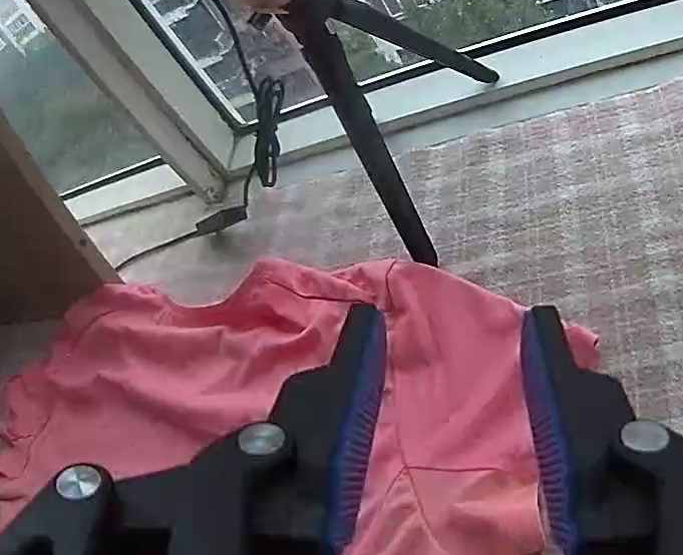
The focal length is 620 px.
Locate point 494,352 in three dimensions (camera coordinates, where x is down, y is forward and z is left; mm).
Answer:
(41, 319, -80)

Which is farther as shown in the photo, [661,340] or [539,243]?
[539,243]

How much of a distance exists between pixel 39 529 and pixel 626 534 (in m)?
0.07

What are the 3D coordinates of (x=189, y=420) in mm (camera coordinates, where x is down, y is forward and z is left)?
(100, 411, 106)

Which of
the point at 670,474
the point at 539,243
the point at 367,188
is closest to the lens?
the point at 670,474

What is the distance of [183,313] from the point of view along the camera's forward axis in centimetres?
48.7

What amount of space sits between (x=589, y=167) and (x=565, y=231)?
0.05 metres

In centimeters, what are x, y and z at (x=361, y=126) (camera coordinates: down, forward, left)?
(-8.4, 33.8, -1.1)

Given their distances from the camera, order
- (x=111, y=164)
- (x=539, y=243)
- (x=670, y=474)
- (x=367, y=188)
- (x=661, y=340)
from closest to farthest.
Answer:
(x=670, y=474), (x=661, y=340), (x=539, y=243), (x=367, y=188), (x=111, y=164)

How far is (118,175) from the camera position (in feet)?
2.22

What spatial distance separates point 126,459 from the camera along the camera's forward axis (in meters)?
0.43

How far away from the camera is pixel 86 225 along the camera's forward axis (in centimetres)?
69.8

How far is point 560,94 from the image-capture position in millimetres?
408

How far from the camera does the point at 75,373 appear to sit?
1.683 feet

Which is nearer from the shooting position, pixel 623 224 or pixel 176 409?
pixel 623 224

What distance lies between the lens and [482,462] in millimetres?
290

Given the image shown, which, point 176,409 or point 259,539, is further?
point 176,409

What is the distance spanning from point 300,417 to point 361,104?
27.0 cm

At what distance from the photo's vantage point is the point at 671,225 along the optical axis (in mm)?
307

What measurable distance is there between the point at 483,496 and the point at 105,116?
1.780ft

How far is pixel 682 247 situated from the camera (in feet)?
0.97

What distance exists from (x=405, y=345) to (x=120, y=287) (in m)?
0.30

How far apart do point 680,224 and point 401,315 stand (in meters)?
0.17
